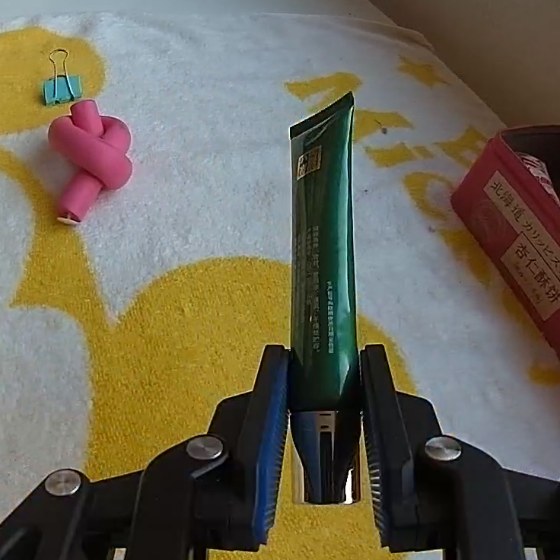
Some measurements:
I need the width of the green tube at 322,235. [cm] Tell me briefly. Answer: Side to side, the width of the green tube at 322,235 is about 1.7 cm.
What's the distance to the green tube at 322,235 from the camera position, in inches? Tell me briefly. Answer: Measured from the camera, the green tube at 322,235 is 4.9 in away.
